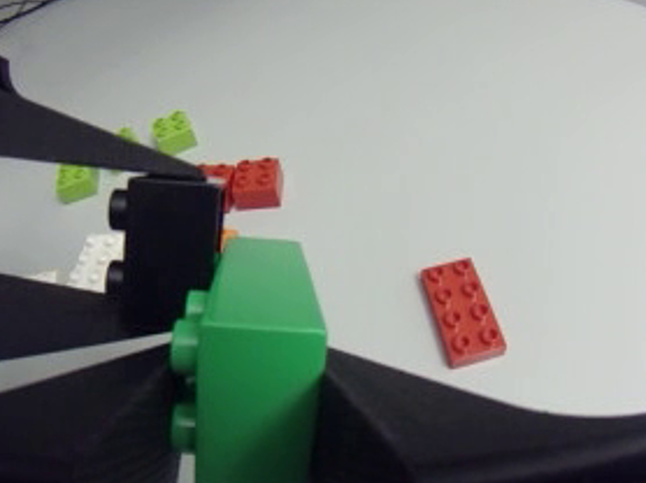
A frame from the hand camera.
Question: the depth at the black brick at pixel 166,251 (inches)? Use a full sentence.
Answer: The black brick at pixel 166,251 has a depth from the camera of 4.2 inches.

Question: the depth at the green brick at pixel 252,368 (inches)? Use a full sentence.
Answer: The green brick at pixel 252,368 has a depth from the camera of 3.0 inches.

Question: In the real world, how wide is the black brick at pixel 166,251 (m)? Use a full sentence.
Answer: The black brick at pixel 166,251 measures 0.019 metres across.

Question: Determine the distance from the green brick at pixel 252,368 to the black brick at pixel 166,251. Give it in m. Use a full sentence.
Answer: distance from the green brick at pixel 252,368 to the black brick at pixel 166,251 is roughly 0.037 metres

